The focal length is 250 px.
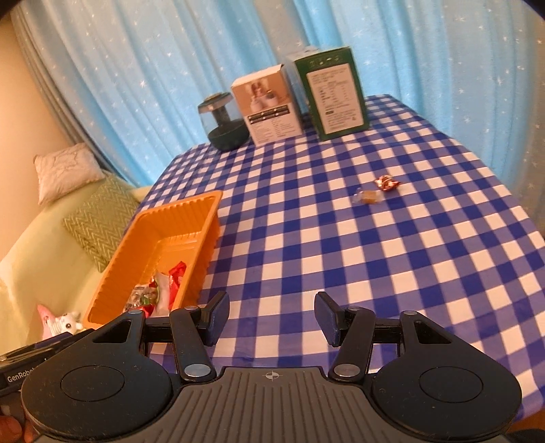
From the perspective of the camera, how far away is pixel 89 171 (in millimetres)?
1159

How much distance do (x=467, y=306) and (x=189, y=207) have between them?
0.459m

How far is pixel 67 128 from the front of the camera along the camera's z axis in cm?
117.6

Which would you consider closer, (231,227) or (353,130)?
(231,227)

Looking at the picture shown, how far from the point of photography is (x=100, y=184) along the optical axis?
1202 mm

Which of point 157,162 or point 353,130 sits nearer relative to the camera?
point 353,130

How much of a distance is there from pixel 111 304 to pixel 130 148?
46.98 inches

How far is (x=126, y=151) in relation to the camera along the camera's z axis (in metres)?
1.290

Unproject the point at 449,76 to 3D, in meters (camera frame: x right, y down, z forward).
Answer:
(0.588, -0.526, 0.561)

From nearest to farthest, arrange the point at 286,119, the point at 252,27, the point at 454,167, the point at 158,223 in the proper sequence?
the point at 454,167, the point at 158,223, the point at 286,119, the point at 252,27

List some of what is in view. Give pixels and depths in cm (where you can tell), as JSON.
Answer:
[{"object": "green carton", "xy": [332, 92], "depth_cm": 47.6}, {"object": "red-wrapped candy", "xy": [387, 183], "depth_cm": 37.2}, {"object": "white carton", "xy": [267, 106], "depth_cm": 58.4}, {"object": "clear-wrapped caramel-coloured candy", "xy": [368, 196]}, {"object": "dark lamp-like jar", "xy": [223, 126], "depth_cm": 69.3}]

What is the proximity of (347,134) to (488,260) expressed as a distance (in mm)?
421

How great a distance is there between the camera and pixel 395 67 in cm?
61.7

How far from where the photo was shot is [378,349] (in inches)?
8.39

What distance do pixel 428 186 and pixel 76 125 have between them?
1.749m

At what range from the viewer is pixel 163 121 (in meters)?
1.034

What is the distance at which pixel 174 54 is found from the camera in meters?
0.769

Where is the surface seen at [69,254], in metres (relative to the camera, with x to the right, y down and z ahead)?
(-1.112, 0.101, 1.071)
